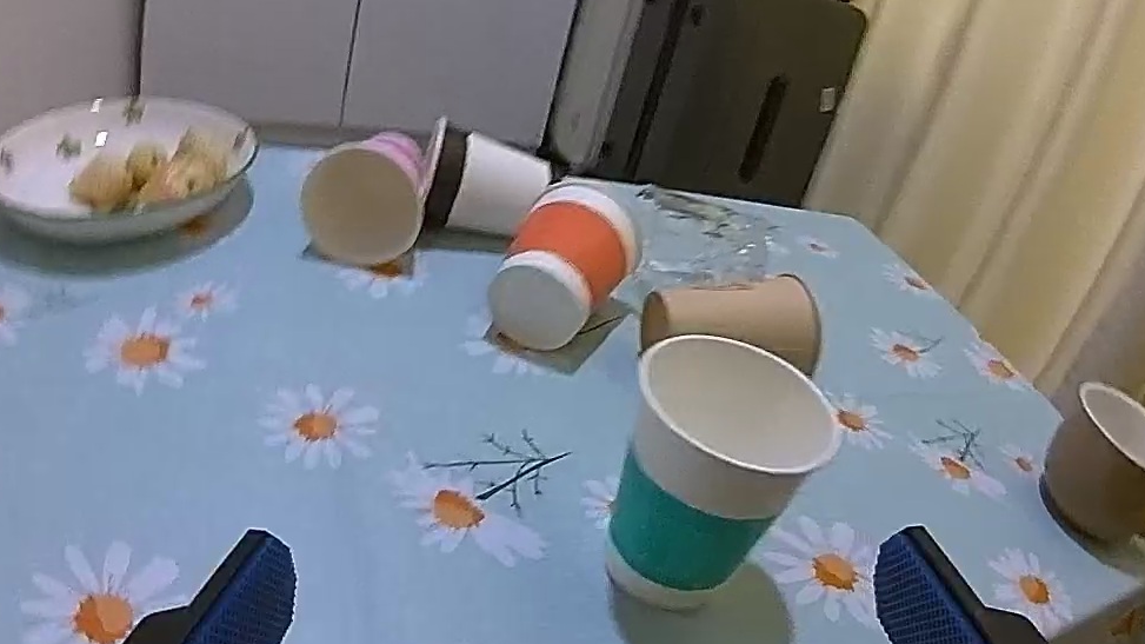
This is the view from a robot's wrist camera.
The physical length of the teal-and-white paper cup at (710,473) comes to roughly 4 inches.
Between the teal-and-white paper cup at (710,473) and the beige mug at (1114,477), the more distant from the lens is the beige mug.
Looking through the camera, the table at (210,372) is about 12 inches away.
